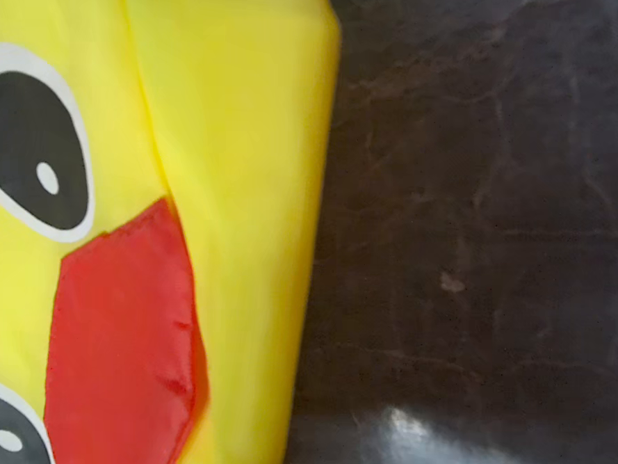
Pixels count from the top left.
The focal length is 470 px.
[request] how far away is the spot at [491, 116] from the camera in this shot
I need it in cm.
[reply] The camera is 12.2 centimeters from the spot at [491, 116].
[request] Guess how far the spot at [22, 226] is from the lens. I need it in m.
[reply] Approximately 0.126 meters.
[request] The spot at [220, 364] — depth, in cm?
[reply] Looks like 8.6 centimeters.
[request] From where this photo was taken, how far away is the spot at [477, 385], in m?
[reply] Approximately 0.128 meters.
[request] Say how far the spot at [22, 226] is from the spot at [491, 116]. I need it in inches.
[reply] Roughly 5.1 inches in a straight line.
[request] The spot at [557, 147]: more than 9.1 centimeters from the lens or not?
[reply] Yes
